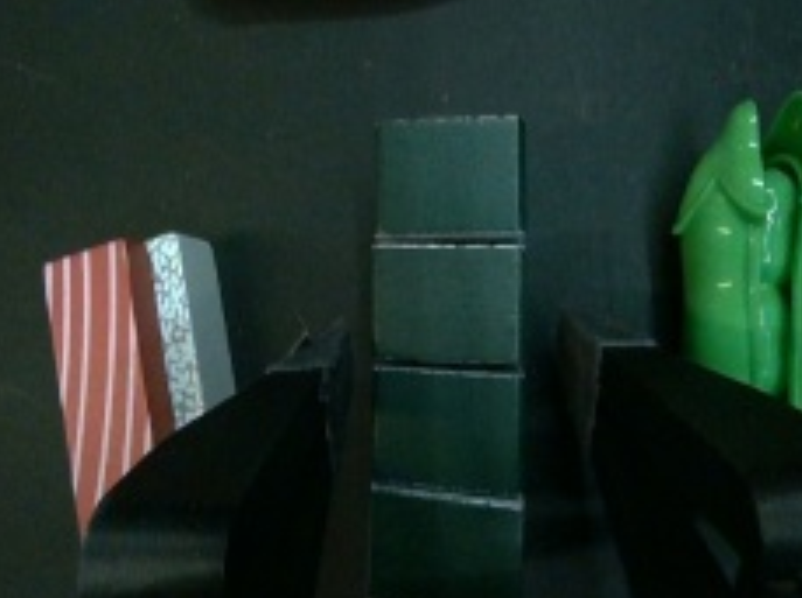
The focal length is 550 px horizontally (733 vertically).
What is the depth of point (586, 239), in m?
0.153
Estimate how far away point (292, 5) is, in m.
0.167
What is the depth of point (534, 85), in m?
0.158
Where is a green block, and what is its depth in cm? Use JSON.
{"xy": [457, 431], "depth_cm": 12.1}
